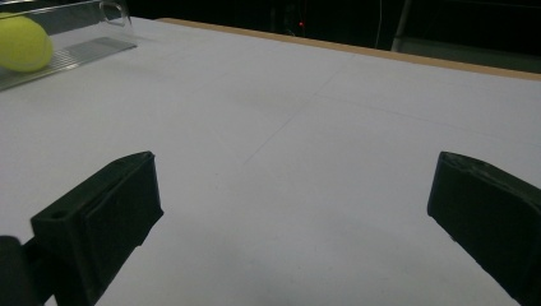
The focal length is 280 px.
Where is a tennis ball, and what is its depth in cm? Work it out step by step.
Location: (24, 41)
Opposite edges: (26, 18), (26, 72)
Span in pixels = 72 - 18 = 54 px
Real span: about 5.9 cm
Distance from the camera = focal length * real span / span in pixels = 280 * 5.9 / 54 = 30.6 cm
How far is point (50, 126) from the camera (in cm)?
25.4
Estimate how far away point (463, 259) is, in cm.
14.9
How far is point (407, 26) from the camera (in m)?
1.35
